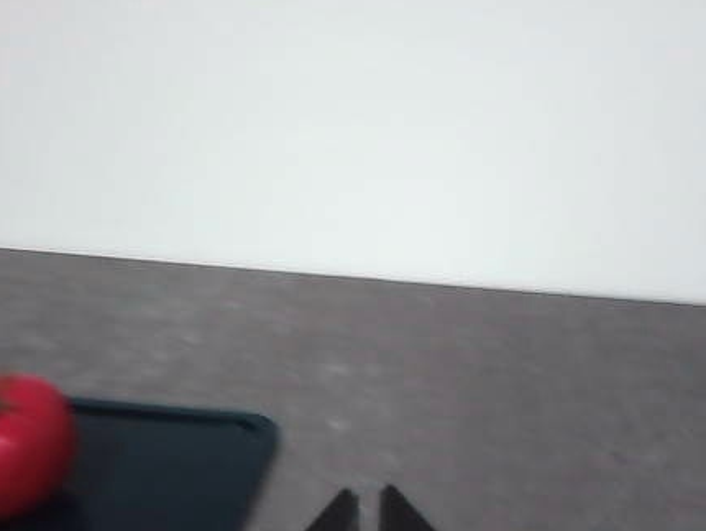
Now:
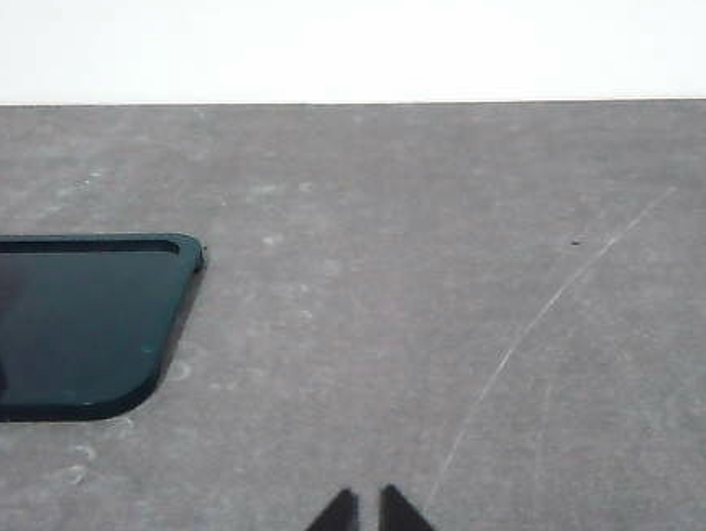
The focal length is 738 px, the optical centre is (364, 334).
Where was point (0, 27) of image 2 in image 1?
[121, 196]
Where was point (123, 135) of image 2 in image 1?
[215, 300]
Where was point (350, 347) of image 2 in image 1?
out of view
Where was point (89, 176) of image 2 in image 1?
[184, 341]
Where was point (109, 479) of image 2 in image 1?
out of view
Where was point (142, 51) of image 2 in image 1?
[239, 225]
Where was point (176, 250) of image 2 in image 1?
[253, 431]
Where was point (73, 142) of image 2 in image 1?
[170, 303]
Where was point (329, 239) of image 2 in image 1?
[388, 429]
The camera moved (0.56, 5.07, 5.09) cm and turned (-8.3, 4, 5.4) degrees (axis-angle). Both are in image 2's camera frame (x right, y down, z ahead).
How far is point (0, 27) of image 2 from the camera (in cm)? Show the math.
Same point in image 1: (121, 196)
Lens distortion: small
Corrected for the turn = (121, 196) rotated by (8.3, -4, -5.4) degrees = (34, 104)
Shift in y = 104 - 27 = 77 px
Pixels from centre = 104 - 334 = -230 px
Depth = (focal length * move down - pixels from centre * move ahead) / shift = (738 * 5.07 - (-230) * 5.09) / 77 = (3741.66 - (-1170.7)) / 77 = 4912.36 / 77 = 63.8 cm
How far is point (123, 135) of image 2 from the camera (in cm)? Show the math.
Same point in image 1: (215, 300)
Lens distortion: small
Corrected for the turn = (215, 300) rotated by (8.3, -4, -5.4) degrees = (150, 207)
Shift in y = 207 - 135 = 72 px
Pixels from centre = 207 - 334 = -127 px
Depth = (focal length * move down - pixels from centre * move ahead) / shift = (738 * 5.07 - (-127) * 5.09) / 72 = (3741.66 - (-646.43)) / 72 = 4388.09 / 72 = 60.9 cm
